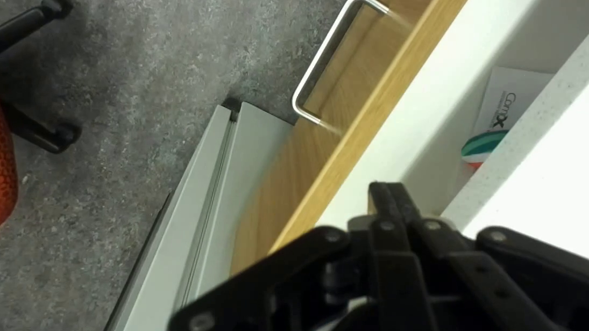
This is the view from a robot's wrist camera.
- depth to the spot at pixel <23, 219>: 128 centimeters.
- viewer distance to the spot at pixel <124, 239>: 132 centimeters.
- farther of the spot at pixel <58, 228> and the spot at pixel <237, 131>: The spot at pixel <58, 228>.
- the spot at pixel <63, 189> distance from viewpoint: 124 centimeters.
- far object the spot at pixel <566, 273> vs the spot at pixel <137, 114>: The spot at pixel <137, 114>.
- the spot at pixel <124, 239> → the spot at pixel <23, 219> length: 31 centimeters.
